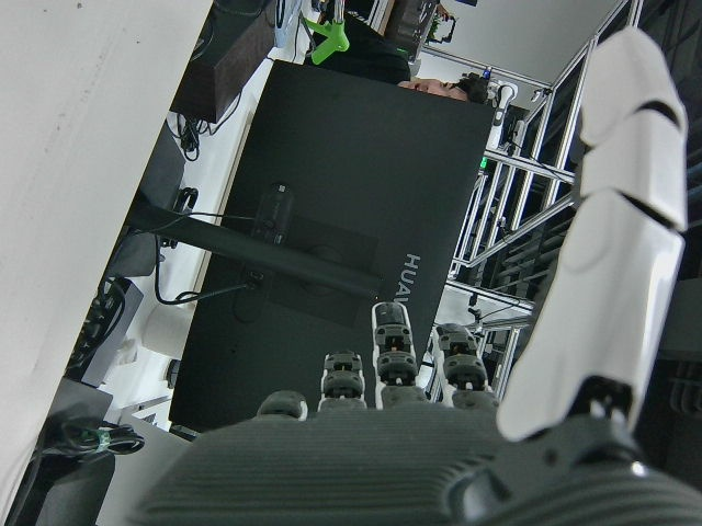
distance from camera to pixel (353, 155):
67.4 cm
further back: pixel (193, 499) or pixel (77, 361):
Pixel (77, 361)
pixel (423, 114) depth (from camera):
66.4 cm
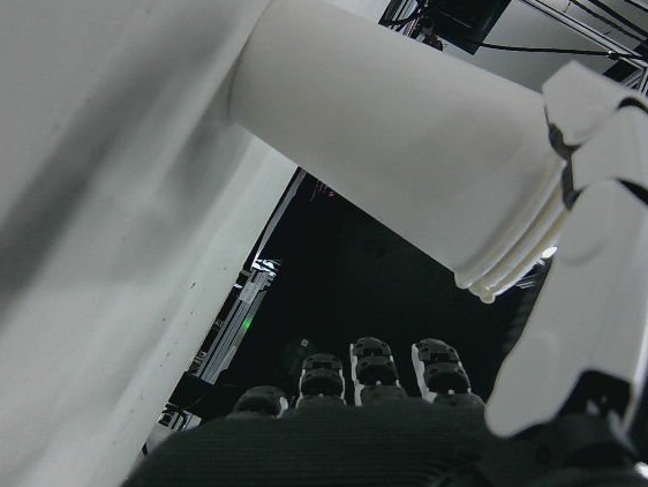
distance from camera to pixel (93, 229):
13.5 cm
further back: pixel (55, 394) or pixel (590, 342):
Pixel (55, 394)
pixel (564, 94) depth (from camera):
10.5 cm
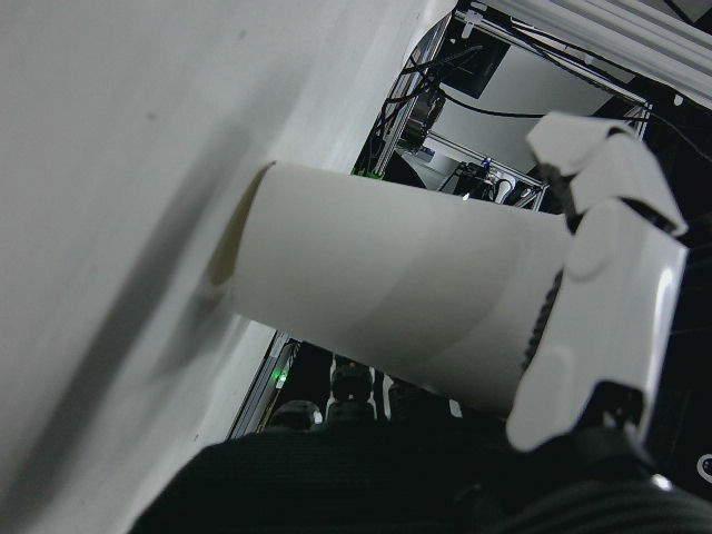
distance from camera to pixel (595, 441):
6.9 cm
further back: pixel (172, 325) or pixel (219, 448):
Pixel (172, 325)
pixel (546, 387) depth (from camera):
7.8 cm
